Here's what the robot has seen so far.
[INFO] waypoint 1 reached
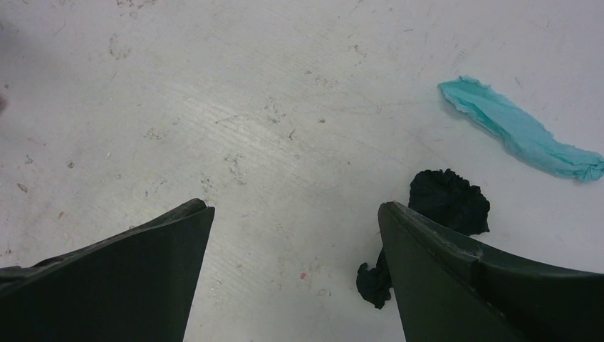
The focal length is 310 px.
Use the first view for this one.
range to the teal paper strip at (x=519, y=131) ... 250 mm
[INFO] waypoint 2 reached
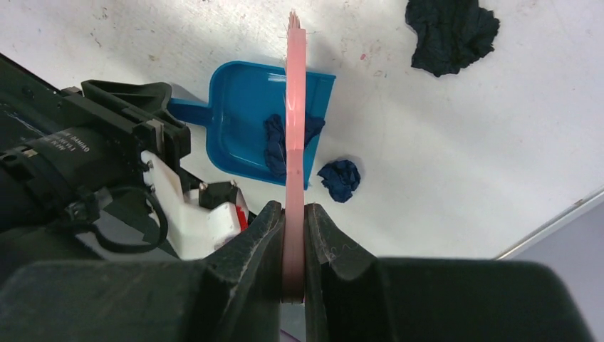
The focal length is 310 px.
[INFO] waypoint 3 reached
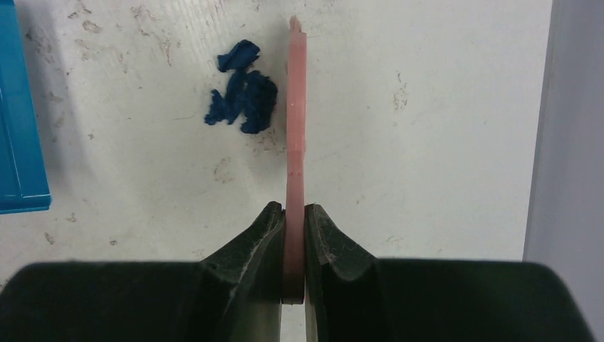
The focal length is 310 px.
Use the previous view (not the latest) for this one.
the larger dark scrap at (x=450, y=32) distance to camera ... 242 mm
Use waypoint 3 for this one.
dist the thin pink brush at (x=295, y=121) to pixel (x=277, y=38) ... 131 mm
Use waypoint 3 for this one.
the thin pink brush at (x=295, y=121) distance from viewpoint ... 151 mm
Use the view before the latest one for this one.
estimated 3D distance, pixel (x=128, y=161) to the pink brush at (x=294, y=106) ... 127 mm
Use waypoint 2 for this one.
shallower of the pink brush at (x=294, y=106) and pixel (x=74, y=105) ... the pink brush at (x=294, y=106)
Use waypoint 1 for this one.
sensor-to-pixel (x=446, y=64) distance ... 274 mm
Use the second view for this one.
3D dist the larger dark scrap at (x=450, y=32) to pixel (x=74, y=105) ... 282 mm
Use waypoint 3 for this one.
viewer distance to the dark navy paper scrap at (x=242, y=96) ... 257 mm
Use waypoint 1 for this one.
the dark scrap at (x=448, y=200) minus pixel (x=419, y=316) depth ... 141 mm
